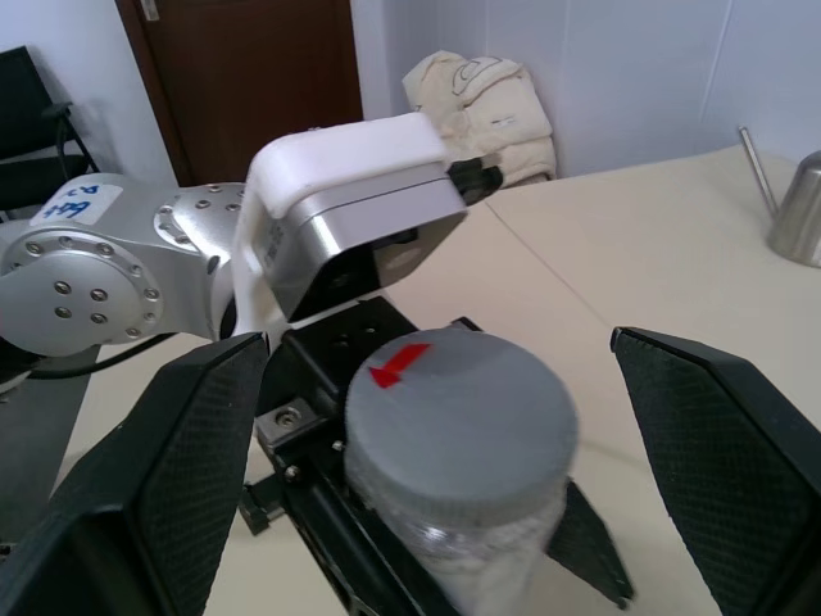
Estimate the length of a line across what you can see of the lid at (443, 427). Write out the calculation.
Real span ≈ 4.6 cm
Endpoints: (346, 425), (576, 431)
Apparent span = √((576 − 346)² + (431 − 425)²) = 230 px
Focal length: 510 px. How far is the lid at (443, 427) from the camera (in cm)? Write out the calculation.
Distance = focal length × real span / apparent span = 510 × 4.6 / 230 = 10.2 cm
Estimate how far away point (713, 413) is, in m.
0.07
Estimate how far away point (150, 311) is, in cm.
19.5
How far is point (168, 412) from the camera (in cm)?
6.5
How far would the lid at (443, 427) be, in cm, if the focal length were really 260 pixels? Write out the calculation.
Distance = focal length × real span / apparent span = 260 × 4.6 / 230 = 5.2 cm
